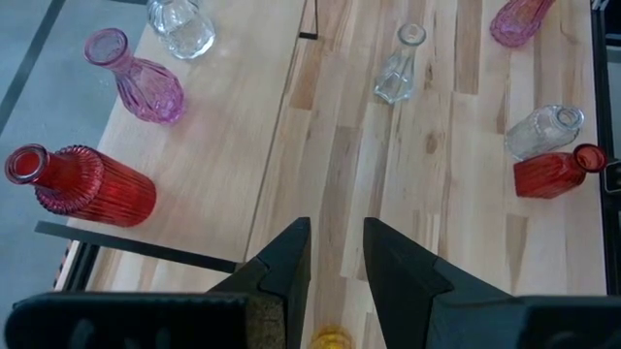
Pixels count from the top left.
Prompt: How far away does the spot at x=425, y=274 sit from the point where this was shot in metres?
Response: 0.067 m

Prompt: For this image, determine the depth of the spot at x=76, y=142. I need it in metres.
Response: 1.430 m

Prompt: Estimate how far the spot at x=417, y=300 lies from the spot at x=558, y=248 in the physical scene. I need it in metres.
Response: 0.505 m

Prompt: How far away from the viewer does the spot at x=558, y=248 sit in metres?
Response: 0.442 m

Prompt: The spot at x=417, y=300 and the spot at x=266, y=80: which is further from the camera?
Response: the spot at x=266, y=80

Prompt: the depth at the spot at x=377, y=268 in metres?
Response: 0.089 m

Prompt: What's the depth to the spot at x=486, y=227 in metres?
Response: 0.455 m

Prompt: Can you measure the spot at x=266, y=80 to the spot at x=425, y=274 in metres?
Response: 0.342 m

